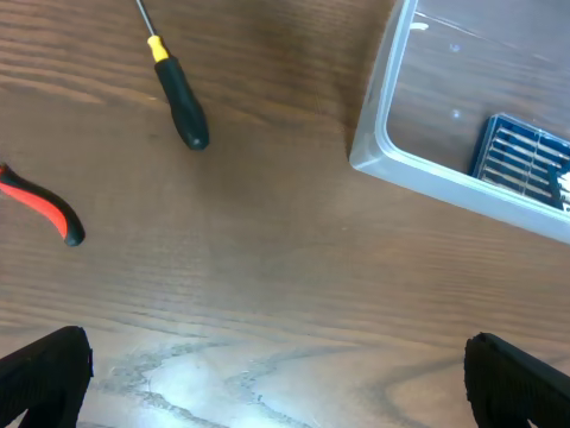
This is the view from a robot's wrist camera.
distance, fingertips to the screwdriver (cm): 25.2
